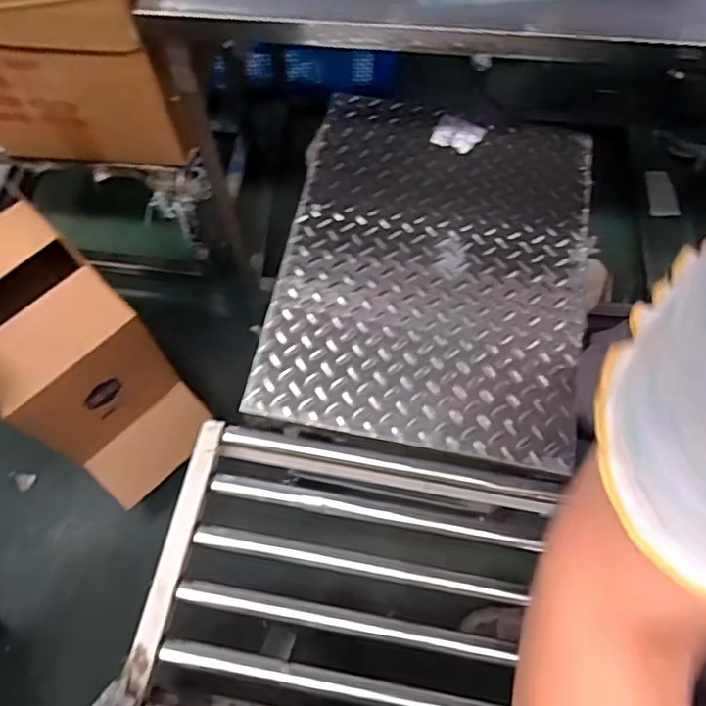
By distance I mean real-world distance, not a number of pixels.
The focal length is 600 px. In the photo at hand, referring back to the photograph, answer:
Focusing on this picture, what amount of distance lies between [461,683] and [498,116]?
168.8 cm

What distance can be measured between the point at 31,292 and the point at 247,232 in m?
0.885

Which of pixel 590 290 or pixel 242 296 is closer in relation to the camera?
pixel 590 290

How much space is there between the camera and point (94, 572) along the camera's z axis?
1.335 m

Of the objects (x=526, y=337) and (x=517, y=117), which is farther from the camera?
(x=517, y=117)

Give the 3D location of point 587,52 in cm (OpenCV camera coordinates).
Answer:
(32.5, -41.8, 83.6)

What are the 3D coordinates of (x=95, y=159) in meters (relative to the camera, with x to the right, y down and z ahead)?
(-0.493, -0.371, 1.159)

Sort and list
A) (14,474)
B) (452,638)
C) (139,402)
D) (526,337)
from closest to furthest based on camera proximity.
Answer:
(452,638), (526,337), (139,402), (14,474)

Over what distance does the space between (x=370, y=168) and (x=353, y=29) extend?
0.308m

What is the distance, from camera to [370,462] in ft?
3.002

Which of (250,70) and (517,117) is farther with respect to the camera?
(517,117)

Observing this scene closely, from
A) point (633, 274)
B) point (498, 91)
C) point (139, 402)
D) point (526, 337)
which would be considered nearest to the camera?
point (526, 337)

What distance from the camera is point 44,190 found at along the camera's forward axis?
162.8 centimetres

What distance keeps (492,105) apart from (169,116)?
3.949 feet

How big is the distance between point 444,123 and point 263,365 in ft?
1.986

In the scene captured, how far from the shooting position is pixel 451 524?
0.872 metres

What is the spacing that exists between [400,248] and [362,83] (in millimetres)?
1016

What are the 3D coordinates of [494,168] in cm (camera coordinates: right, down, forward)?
(26.1, -34.1, 111.7)

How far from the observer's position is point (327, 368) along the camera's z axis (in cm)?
95.1

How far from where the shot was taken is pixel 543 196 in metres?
1.108

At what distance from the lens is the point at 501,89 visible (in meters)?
1.856

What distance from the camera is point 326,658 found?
798mm

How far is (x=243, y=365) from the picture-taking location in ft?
5.501
